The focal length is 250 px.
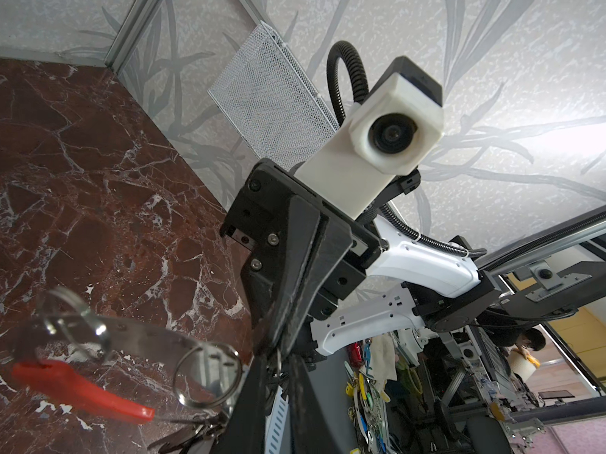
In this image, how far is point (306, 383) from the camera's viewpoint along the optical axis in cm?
7.8

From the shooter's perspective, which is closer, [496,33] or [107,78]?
[496,33]

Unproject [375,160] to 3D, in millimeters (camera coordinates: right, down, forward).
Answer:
(36, -31, 134)

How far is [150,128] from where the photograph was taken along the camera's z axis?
2.066ft

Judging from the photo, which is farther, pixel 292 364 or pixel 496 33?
pixel 496 33

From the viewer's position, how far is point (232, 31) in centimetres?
60.1

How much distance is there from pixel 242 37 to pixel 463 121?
0.55 m

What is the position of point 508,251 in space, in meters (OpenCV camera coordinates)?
(0.524, 0.060, 0.715)

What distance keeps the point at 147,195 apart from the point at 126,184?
0.142ft

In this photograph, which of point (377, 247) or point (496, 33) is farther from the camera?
point (496, 33)

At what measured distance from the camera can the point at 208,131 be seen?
0.71 m

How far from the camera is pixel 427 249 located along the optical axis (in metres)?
0.36

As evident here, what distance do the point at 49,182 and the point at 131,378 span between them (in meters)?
0.32

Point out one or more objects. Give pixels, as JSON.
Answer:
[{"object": "keyring", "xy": [152, 341]}]

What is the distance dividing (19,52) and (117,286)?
472 mm

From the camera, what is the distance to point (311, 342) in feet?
1.60

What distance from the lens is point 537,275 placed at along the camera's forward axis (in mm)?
705

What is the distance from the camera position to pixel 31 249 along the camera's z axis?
31.6cm
